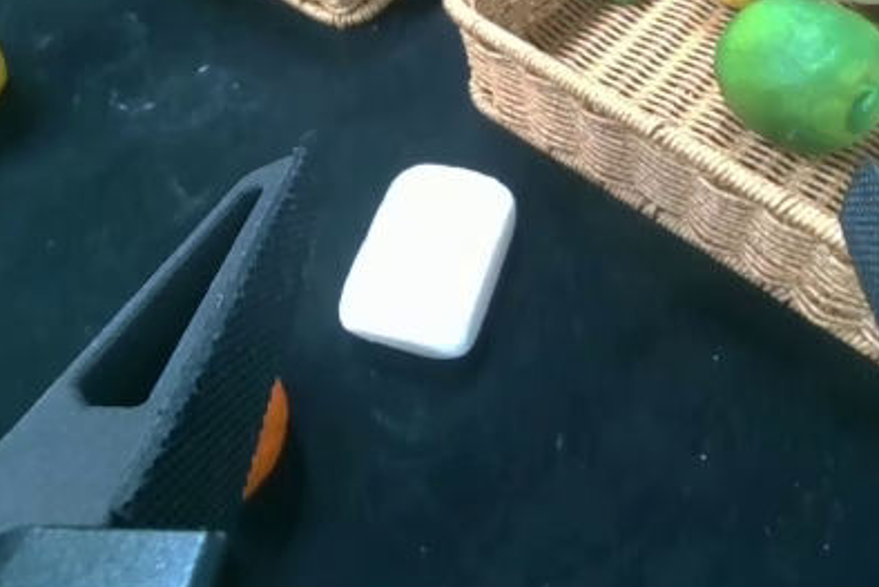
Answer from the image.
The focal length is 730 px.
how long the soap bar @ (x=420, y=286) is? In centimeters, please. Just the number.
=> 8.7
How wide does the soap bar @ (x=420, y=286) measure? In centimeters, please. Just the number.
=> 6.1
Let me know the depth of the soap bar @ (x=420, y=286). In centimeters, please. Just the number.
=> 31.1
